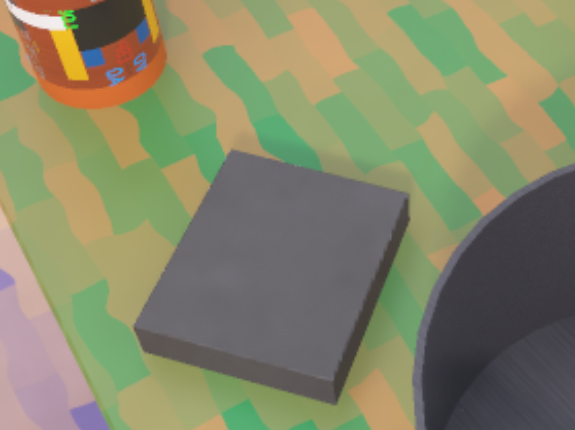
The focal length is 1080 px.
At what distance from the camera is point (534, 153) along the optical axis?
1.798 feet

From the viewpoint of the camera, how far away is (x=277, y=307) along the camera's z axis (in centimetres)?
48.2

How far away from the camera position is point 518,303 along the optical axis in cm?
45.4

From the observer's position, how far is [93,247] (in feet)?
1.775

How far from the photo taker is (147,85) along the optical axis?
59.6cm

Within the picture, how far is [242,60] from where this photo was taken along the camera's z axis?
60.5 cm
